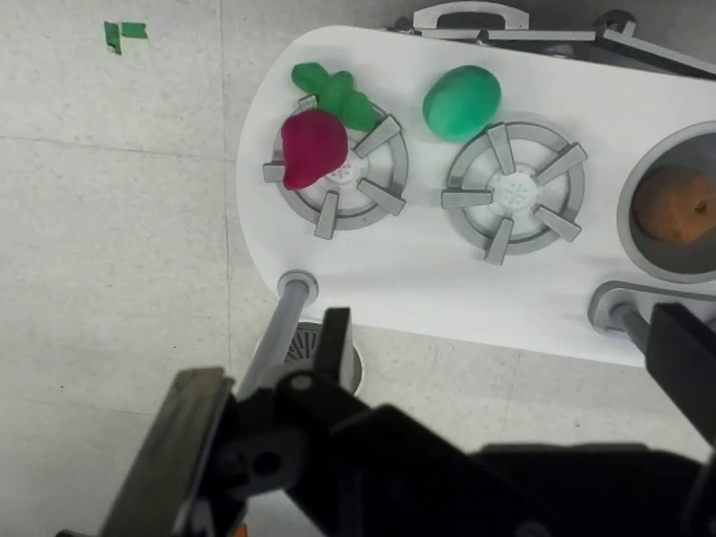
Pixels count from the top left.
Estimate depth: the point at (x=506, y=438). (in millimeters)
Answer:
1293
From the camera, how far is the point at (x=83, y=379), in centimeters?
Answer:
125.7
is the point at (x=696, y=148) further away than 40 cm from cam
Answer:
yep
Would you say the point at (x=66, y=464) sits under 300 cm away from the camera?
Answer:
yep
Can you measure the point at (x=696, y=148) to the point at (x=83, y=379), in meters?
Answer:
1.244
